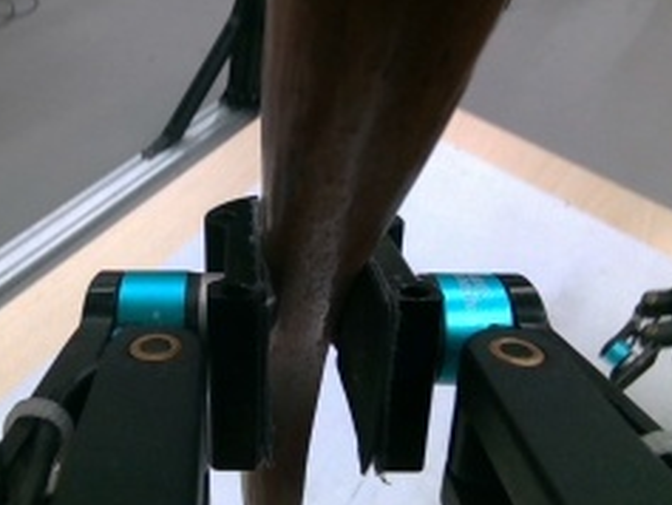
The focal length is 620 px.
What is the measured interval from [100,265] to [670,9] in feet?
9.808

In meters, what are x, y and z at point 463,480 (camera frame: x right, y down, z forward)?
(0.015, 0.028, 0.081)

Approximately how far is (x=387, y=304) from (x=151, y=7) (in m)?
2.215

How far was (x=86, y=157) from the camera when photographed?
1489 millimetres

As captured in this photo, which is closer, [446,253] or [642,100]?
[446,253]

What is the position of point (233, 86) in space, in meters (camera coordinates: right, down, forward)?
(-0.282, -0.457, 1.652)

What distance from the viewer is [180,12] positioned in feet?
6.657

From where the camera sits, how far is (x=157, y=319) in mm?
81

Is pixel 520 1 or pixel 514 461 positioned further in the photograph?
pixel 520 1

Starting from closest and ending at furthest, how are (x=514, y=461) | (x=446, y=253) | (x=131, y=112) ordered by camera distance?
(x=514, y=461)
(x=446, y=253)
(x=131, y=112)

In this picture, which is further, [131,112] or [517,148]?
[131,112]

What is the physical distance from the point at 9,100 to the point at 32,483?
1786mm

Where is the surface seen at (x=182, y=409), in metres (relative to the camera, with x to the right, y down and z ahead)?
(-0.015, 0.015, 0.060)

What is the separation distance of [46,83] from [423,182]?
4.575ft

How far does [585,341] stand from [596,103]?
1.807 meters

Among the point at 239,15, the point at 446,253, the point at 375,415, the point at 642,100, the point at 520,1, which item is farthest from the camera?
the point at 520,1

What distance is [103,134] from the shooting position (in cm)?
155.4

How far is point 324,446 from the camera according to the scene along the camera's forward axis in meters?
0.447

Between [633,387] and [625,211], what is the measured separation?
0.242 m

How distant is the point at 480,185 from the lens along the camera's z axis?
0.684 meters

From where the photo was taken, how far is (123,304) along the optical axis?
0.267 ft

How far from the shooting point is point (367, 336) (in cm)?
8.9

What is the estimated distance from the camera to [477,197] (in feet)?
2.192
